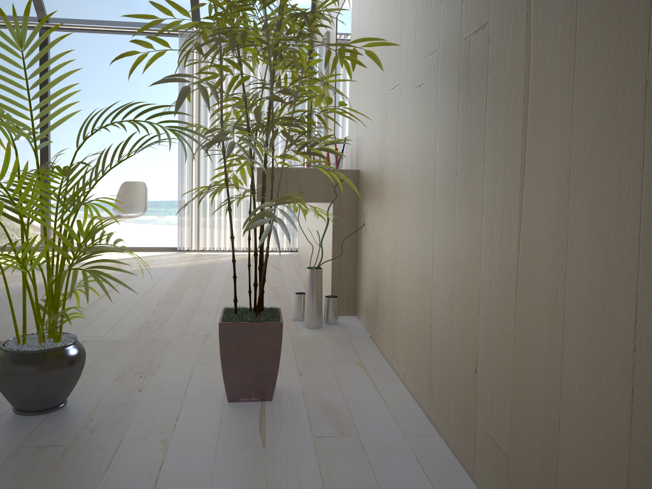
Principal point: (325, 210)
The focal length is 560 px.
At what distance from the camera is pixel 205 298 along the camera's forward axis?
3.34 metres

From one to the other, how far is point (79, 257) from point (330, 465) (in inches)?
37.1

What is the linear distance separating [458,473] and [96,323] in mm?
1981

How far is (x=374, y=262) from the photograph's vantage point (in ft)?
8.32

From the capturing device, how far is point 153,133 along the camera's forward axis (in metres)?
15.2

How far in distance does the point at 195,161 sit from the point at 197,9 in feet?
4.55

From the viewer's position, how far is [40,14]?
5099 mm

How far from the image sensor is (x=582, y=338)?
920mm

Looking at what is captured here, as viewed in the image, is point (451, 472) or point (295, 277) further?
point (295, 277)

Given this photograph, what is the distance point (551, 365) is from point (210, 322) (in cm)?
205

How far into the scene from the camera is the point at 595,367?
2.91ft

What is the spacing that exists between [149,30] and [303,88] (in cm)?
379

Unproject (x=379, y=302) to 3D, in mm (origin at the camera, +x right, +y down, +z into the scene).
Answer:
(231, 395, 2420)

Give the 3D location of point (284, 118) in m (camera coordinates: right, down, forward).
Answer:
(-0.12, -0.28, 1.70)

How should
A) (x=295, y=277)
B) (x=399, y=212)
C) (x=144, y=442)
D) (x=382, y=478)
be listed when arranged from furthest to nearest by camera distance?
(x=295, y=277), (x=399, y=212), (x=144, y=442), (x=382, y=478)

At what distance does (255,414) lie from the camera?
1.72 metres

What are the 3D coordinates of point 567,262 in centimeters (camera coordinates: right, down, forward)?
(41, 9, 97)

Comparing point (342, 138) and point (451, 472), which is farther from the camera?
point (342, 138)

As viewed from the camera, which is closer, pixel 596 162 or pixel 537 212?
pixel 596 162

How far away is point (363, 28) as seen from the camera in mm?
2871

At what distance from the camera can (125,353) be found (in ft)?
7.50

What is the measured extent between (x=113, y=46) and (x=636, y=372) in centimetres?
1591

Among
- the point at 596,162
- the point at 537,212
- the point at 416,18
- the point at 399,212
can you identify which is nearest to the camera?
the point at 596,162
